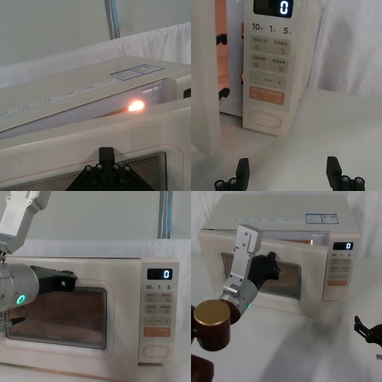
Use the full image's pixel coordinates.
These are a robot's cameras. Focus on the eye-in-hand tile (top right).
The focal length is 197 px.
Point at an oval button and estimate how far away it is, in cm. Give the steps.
Pixel: (263, 118)
Opposite edges: (249, 116), (281, 122)
Span in the image = √((281 - 249)² + (122 - 116)²) = 33 px
True span ≈ 5.7 cm
Depth = focal length × true span / span in the image = 197 × 5.7 / 33 = 34.0 cm
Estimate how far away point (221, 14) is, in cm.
27.8
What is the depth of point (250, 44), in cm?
28.3
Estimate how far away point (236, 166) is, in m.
0.30
